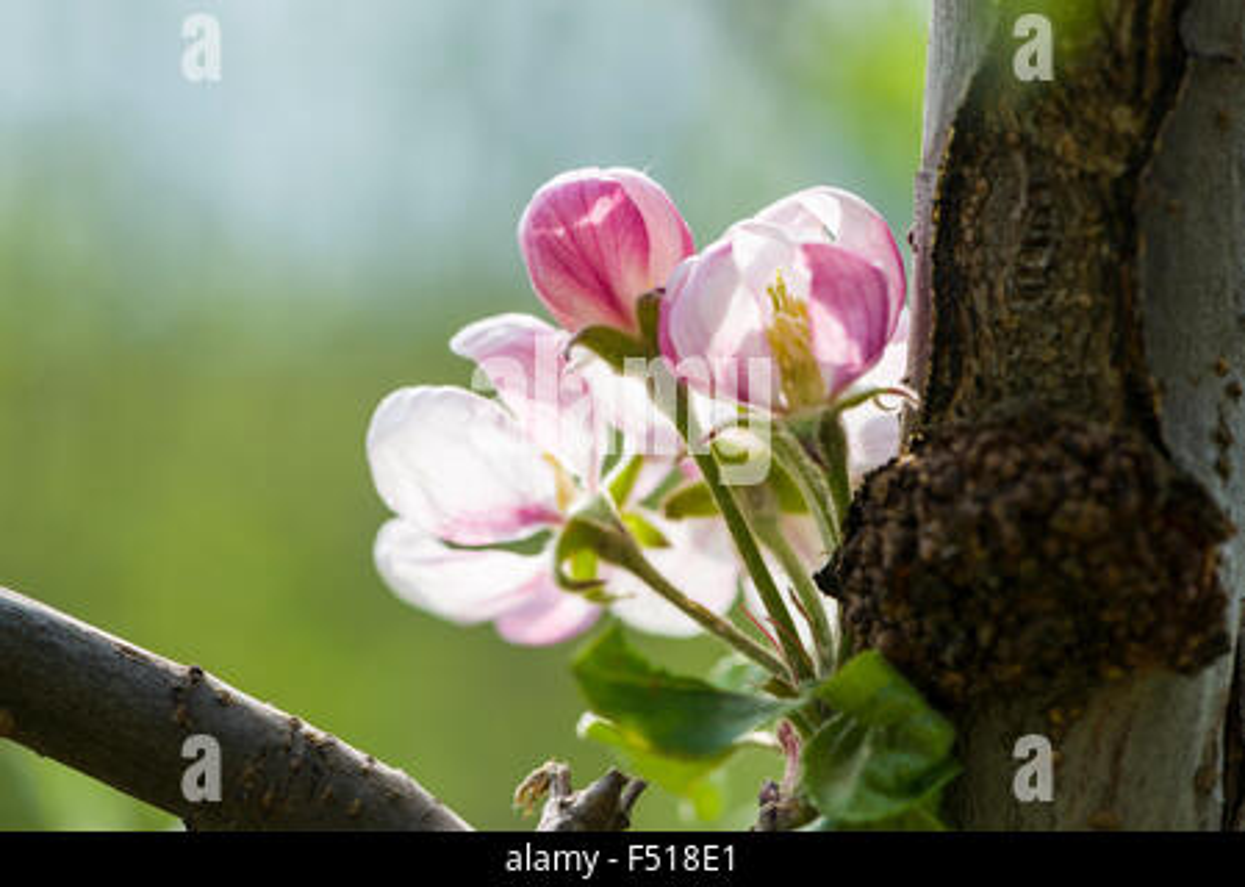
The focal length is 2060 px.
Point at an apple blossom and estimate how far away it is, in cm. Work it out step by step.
Pixel: (517, 497)
Edges: (389, 394), (691, 633)
Span in the image = √((691 - 389)² + (633 - 394)²) = 385 px
Real span ≈ 4.2 cm
Depth = focal length × real span / span in the image = 2060 × 4.2 / 385 = 22.5 cm
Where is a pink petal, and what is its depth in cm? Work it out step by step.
Pixel: (458, 467)
Edges: (372, 417), (555, 522)
Span in the image = √((555 - 372)² + (522 - 417)²) = 211 px
Real span ≈ 2.3 cm
Depth = focal length × real span / span in the image = 2060 × 2.3 / 211 = 22.5 cm
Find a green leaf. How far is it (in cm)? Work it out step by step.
Pixel: (666, 699)
Edges: (572, 666), (750, 730)
Span in the image = √((750 - 572)² + (730 - 666)²) = 189 px
Real span ≈ 1.8 cm
Depth = focal length × real span / span in the image = 2060 × 1.8 / 189 = 19.6 cm
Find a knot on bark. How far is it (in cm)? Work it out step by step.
Pixel: (1030, 561)
Edges: (836, 561), (1213, 561)
Span in the image = 1213 - 836 = 377 px
Real span ≈ 3.4 cm
Depth = focal length × real span / span in the image = 2060 × 3.4 / 377 = 18.6 cm
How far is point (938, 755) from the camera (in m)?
0.190
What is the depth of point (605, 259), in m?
0.209
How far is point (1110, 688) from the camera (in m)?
0.192
